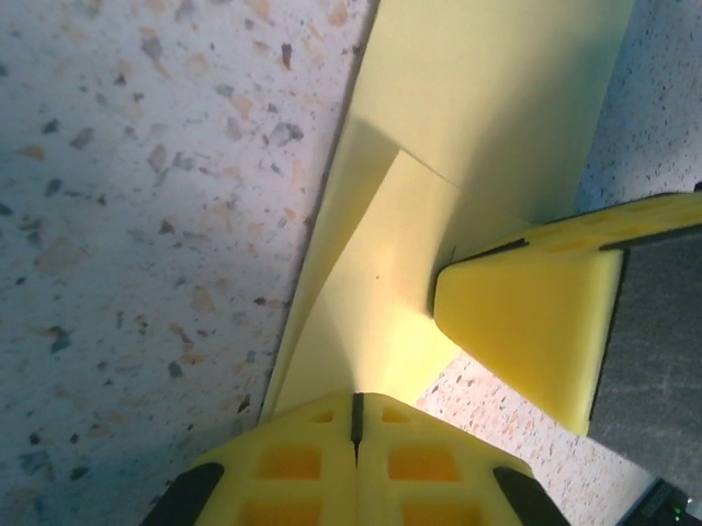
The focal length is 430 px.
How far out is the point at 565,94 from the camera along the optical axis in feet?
0.393

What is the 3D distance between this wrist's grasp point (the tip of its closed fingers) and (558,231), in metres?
0.065

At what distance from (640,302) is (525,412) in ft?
0.309

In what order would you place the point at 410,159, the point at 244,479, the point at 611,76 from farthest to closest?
the point at 611,76, the point at 410,159, the point at 244,479

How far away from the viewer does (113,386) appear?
0.062 meters

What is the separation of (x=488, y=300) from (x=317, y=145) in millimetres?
47

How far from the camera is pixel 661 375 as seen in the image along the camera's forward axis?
73mm

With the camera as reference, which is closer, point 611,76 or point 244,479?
point 244,479

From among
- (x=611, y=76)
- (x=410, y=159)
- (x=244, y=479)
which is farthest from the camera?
(x=611, y=76)

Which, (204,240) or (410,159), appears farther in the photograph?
(410,159)

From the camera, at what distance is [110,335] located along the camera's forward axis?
61 millimetres

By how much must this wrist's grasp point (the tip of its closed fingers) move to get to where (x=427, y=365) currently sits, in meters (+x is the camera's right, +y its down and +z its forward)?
(0.018, -0.008, 0.015)

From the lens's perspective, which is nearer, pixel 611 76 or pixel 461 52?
pixel 461 52

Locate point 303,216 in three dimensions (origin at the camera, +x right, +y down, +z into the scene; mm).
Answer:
(-8, -8, 76)

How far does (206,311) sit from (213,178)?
0.021m

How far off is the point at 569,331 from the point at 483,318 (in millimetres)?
18

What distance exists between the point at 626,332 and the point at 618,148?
0.104 metres

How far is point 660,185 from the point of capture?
185mm

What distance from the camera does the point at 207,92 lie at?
0.061 m

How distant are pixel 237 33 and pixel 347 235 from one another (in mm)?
38

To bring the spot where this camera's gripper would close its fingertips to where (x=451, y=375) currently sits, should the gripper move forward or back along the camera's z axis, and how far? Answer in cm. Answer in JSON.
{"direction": "forward", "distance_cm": 2.4}

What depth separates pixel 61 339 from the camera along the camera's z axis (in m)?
0.057

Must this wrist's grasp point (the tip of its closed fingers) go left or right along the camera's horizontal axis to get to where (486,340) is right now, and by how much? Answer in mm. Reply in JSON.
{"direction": "right", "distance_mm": 27}

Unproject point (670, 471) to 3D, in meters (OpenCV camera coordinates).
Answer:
(0.057, 0.037, 0.075)

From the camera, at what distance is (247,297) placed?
73 millimetres

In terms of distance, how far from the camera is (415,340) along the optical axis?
0.335ft

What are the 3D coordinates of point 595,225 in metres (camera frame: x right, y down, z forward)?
(0.056, -0.009, 0.098)
